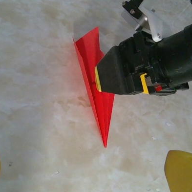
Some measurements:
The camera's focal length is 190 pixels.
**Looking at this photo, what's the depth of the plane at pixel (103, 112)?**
0.300 m

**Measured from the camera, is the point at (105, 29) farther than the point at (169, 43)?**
yes

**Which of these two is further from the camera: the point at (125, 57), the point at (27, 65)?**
the point at (27, 65)

